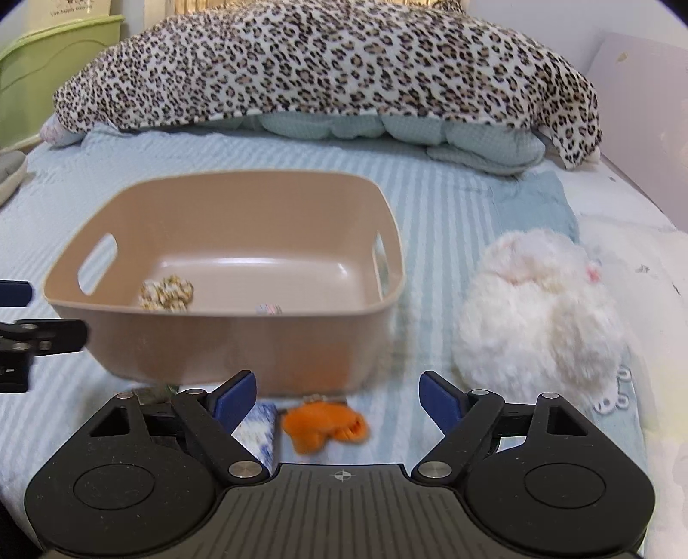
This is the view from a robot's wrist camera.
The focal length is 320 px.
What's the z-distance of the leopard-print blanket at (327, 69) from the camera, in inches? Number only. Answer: 20.8
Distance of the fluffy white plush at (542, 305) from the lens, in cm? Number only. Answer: 24.7
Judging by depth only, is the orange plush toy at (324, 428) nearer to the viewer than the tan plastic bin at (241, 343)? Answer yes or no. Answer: no
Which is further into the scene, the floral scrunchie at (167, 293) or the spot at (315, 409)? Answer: floral scrunchie at (167, 293)
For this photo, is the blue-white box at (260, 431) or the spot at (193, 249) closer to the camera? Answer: blue-white box at (260, 431)
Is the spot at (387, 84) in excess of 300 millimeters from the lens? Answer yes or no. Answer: yes
